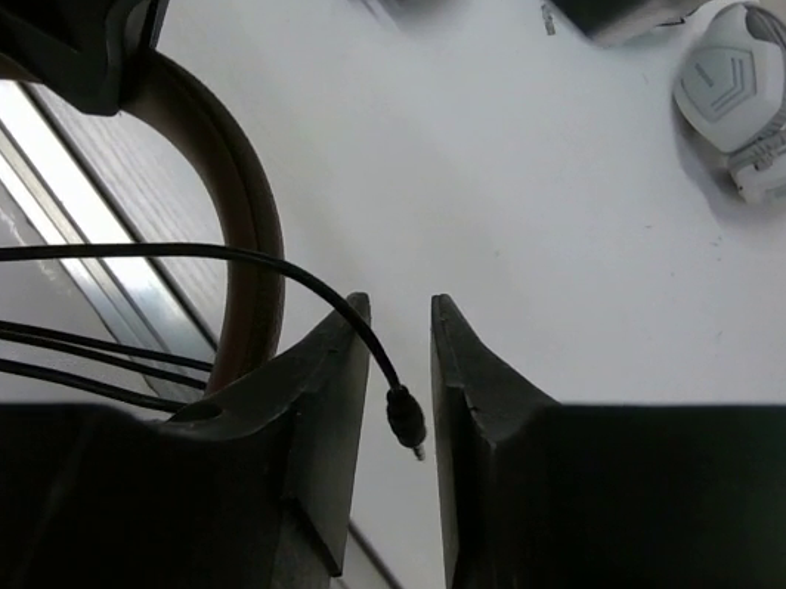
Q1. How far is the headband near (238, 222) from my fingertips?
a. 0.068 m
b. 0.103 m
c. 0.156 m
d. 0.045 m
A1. d.

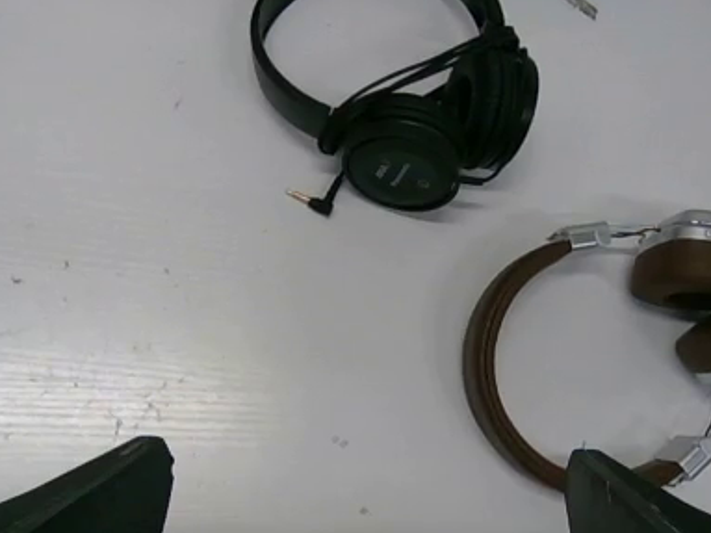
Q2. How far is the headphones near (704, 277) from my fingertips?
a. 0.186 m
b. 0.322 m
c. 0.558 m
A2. b.

